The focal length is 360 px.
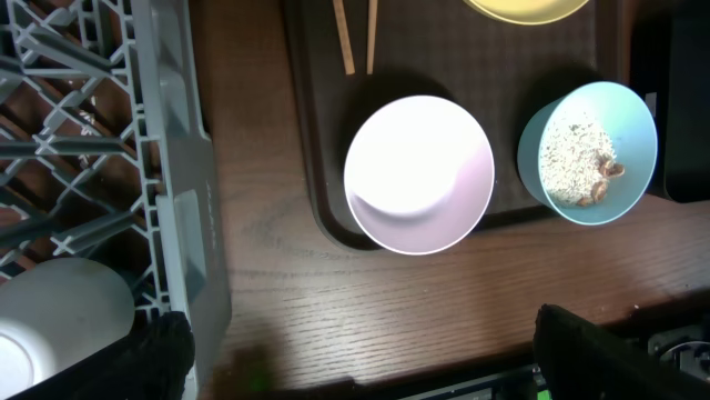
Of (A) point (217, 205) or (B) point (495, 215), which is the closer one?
(A) point (217, 205)

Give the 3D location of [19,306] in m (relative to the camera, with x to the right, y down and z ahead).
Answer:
(-0.165, 0.052, 0.174)

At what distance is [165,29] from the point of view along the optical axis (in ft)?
0.682

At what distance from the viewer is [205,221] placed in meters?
0.250

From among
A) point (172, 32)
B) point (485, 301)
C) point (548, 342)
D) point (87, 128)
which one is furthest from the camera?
point (485, 301)

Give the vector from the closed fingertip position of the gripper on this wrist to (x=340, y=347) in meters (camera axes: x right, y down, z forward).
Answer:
(-0.015, 0.100, 0.234)

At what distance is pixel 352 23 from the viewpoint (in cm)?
29.1

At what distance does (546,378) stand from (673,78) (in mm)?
406

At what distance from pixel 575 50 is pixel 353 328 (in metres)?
0.330

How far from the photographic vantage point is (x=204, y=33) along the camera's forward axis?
0.892ft

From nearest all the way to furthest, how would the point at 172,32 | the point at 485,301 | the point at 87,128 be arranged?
1. the point at 172,32
2. the point at 87,128
3. the point at 485,301

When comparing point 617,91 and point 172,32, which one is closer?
point 172,32

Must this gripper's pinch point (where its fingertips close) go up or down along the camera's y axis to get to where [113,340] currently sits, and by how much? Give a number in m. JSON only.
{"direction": "down", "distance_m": 0.049}

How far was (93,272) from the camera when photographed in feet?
0.729

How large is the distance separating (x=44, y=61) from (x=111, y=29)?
0.048m

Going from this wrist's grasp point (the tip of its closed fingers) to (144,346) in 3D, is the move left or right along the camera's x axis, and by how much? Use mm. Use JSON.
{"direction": "left", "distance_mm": 46}

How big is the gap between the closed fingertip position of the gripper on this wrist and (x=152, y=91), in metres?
0.160

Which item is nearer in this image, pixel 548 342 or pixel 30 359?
pixel 548 342

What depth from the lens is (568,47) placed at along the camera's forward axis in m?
0.331

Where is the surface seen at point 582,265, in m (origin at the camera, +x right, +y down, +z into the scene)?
(0.234, 0.067, 0.371)

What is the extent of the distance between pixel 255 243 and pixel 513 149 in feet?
0.810

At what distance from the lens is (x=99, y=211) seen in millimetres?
269

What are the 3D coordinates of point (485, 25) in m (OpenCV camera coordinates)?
(0.112, -0.153, 0.313)

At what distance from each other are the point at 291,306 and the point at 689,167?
0.432m

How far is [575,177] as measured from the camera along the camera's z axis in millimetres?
334

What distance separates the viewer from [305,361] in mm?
324

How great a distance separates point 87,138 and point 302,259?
0.572 ft
